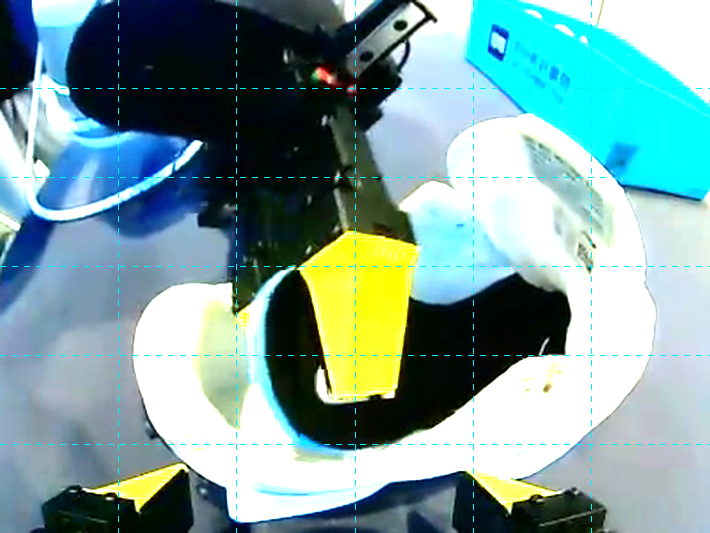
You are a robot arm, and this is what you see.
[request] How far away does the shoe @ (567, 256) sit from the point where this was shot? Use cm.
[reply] 10.3 cm
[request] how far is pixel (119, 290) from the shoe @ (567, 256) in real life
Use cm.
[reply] 28.3 cm
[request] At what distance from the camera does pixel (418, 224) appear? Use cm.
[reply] 14.0 cm
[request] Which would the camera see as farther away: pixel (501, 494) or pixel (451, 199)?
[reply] pixel (451, 199)
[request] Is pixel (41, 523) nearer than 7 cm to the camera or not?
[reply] no
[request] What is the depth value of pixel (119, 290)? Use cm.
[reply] 24.5 cm
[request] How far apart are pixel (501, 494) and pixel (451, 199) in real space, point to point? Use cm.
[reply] 9.9 cm
